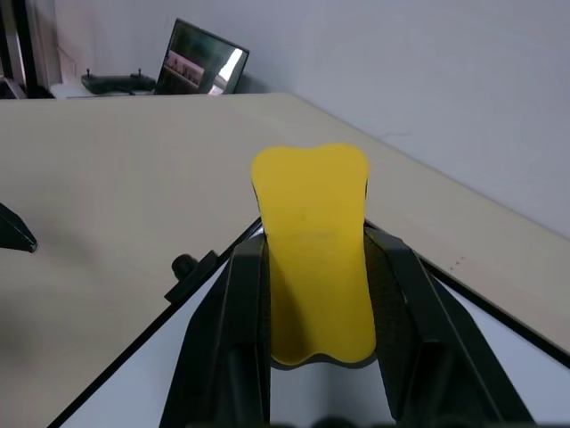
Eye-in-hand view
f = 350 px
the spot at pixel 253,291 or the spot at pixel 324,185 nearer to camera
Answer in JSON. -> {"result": "spot at pixel 253,291"}
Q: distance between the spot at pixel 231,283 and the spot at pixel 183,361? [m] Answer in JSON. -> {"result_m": 0.017}
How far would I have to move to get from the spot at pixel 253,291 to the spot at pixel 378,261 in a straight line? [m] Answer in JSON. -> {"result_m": 0.033}
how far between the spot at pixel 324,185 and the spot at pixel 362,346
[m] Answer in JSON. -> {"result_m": 0.045}
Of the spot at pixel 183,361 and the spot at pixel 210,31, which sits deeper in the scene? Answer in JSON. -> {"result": "spot at pixel 210,31"}
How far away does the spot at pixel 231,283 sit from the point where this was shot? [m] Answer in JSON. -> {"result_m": 0.072}
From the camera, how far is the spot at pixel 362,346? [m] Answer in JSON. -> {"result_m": 0.091}
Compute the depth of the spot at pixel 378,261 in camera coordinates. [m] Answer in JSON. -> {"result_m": 0.085}
